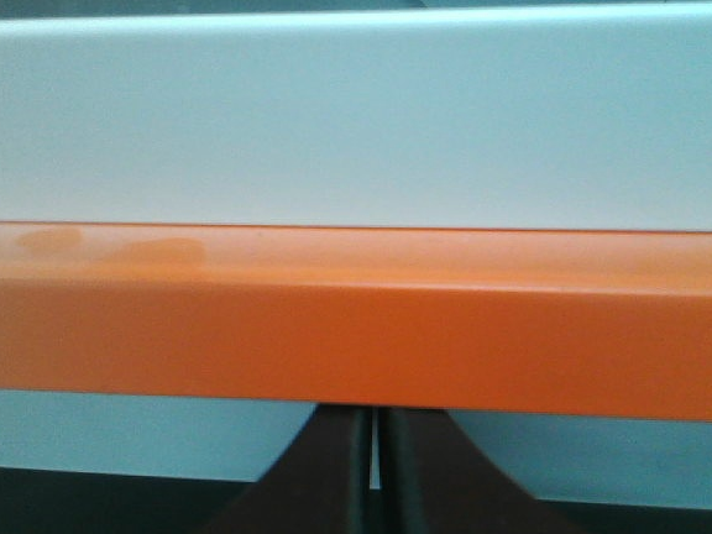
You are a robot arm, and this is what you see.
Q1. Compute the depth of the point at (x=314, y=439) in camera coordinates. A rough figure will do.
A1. Around 0.09 m.

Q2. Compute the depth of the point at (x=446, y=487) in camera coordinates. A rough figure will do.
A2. Around 0.07 m.

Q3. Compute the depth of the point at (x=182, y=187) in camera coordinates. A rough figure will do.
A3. Around 0.11 m.

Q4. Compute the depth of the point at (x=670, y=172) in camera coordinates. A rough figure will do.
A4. Around 0.10 m.

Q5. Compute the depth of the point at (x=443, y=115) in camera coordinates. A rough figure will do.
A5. Around 0.10 m.

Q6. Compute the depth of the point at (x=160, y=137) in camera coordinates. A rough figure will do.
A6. Around 0.11 m.

